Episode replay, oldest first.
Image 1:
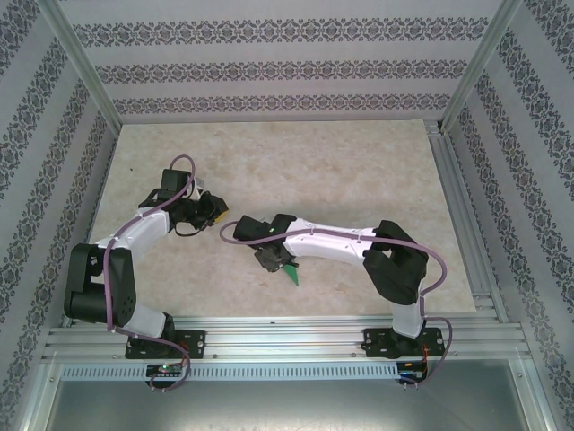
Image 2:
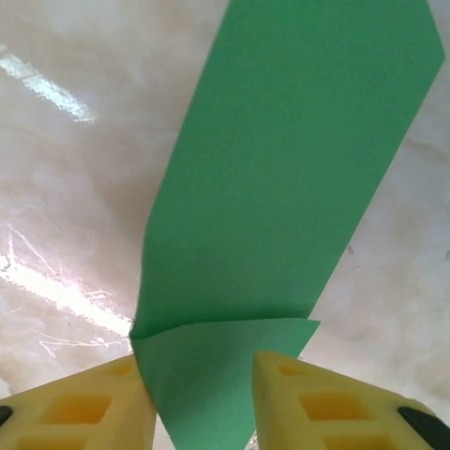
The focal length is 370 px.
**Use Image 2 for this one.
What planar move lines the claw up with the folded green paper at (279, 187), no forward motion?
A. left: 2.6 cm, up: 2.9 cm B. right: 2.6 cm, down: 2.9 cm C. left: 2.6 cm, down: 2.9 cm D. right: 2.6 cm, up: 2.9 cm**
D.

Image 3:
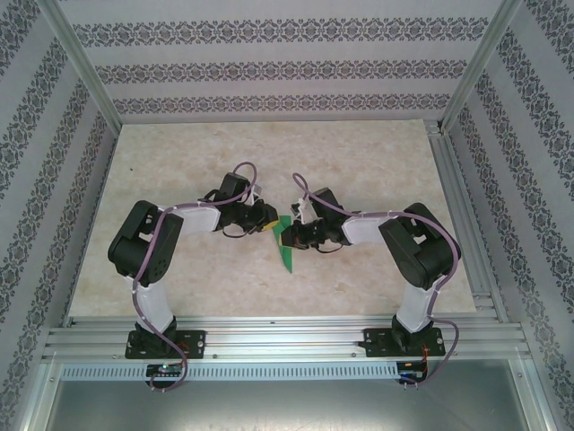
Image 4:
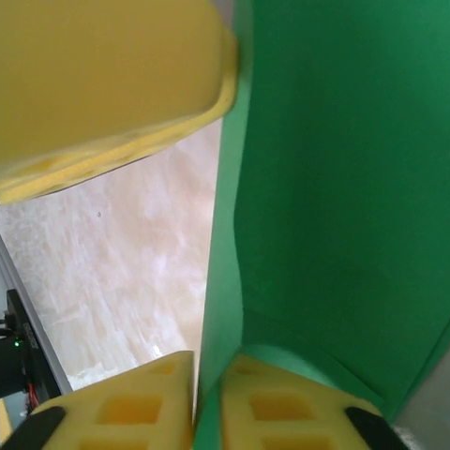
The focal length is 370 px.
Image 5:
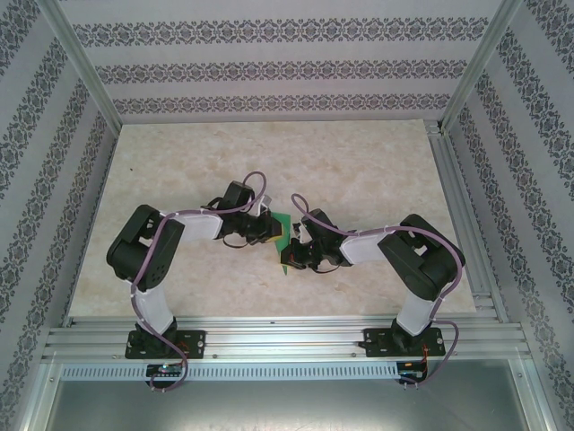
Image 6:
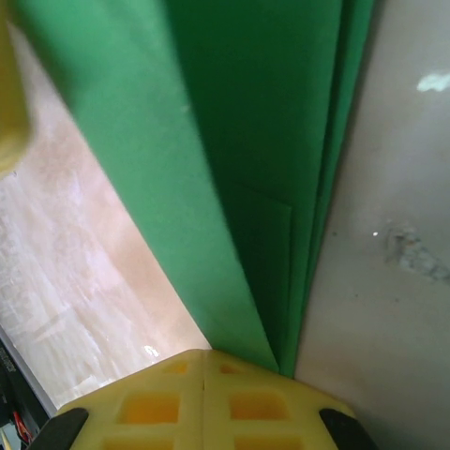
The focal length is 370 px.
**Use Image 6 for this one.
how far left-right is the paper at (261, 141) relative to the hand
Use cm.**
right: 0.8 cm

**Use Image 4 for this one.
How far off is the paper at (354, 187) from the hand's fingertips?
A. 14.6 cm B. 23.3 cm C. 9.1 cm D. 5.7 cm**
D.

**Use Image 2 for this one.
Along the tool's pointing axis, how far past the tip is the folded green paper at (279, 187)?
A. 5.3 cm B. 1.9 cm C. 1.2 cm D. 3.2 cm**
A.

